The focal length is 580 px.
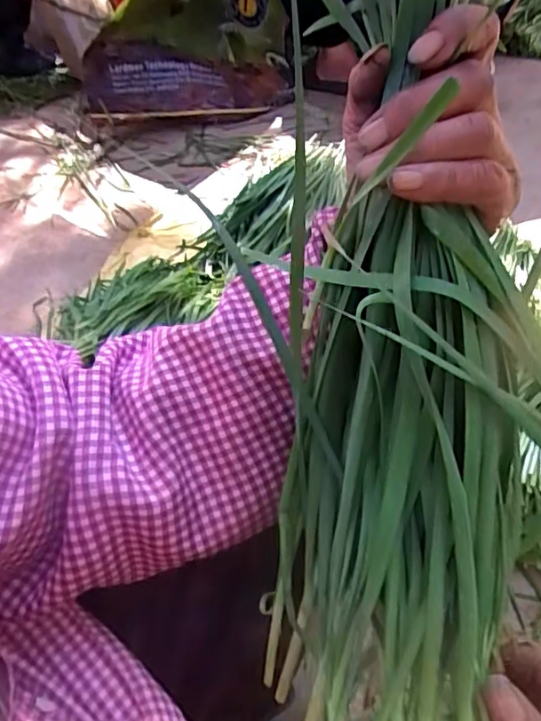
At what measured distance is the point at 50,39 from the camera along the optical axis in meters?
1.589

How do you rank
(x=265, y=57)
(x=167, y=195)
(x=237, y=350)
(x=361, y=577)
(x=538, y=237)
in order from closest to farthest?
(x=361, y=577), (x=237, y=350), (x=538, y=237), (x=167, y=195), (x=265, y=57)

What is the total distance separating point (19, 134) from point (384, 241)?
1.530m

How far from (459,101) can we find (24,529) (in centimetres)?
25.8

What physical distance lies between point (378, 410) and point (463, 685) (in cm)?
10.7

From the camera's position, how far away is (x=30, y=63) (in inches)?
66.27

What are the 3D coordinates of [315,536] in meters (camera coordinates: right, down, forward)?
(0.021, 0.080, 0.267)

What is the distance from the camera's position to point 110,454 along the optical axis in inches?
11.06

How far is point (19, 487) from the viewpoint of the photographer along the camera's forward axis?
10.45 inches

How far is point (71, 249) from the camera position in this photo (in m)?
1.160

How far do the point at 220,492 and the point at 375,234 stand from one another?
0.502 ft

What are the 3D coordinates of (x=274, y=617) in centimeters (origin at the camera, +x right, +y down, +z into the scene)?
(0.3, 12.5, 29.2)

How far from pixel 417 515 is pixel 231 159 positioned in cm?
128.3

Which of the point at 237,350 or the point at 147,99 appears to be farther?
the point at 147,99

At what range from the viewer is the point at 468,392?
0.691 ft

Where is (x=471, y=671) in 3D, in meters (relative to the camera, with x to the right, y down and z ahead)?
(0.076, 0.117, 0.220)

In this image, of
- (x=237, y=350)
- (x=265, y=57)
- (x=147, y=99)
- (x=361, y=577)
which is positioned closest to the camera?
(x=361, y=577)

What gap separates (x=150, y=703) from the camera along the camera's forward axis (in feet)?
0.979

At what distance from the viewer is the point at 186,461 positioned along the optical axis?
30.1cm

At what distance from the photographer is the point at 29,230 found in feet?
4.009

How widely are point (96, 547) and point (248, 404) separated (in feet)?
0.312
